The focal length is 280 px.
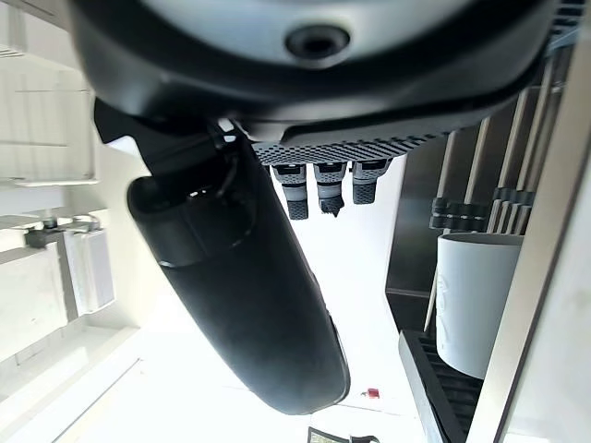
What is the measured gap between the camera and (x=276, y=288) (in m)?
0.075

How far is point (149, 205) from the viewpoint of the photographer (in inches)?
2.50

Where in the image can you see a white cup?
[476, 299]

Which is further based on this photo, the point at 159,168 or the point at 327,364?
the point at 327,364

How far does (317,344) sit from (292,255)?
27mm

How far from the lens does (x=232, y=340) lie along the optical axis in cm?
8.0

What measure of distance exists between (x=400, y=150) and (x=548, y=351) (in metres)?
0.121

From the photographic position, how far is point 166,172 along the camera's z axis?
0.203 feet

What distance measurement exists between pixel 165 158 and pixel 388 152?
0.220 ft

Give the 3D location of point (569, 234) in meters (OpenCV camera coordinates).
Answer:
(0.116, 0.002, 0.117)

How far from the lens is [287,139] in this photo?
0.065 meters

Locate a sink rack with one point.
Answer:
[503, 197]

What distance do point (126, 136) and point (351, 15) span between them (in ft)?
0.159

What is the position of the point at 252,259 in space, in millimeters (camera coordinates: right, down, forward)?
(-11, 8, 71)

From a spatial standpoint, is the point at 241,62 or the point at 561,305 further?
the point at 561,305

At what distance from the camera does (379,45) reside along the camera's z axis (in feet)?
0.155

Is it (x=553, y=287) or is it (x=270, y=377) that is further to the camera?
(x=553, y=287)

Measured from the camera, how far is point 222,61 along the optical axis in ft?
0.158

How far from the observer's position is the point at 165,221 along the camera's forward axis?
63 mm
